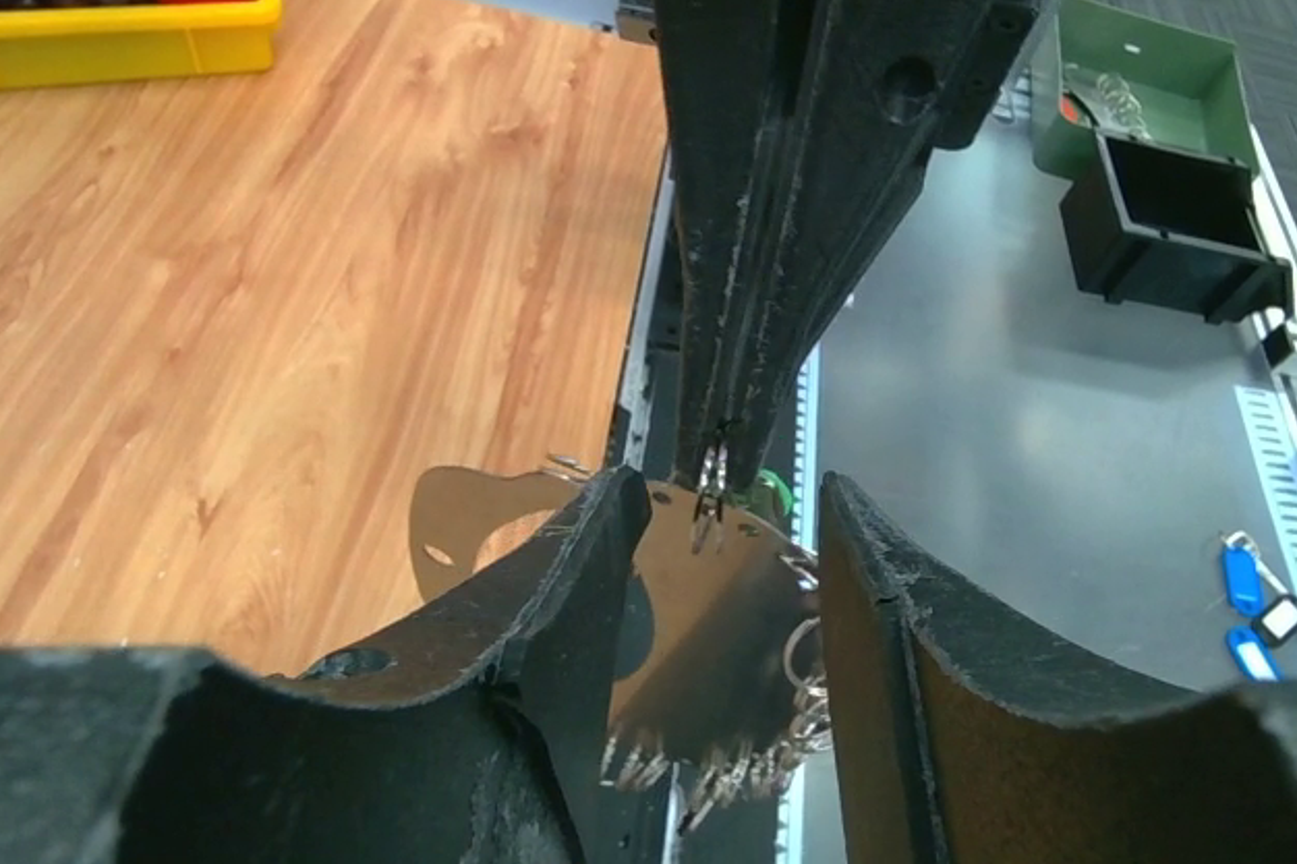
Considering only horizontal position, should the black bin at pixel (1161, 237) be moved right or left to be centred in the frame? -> Left.
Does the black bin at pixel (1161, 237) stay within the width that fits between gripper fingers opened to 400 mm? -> Yes.
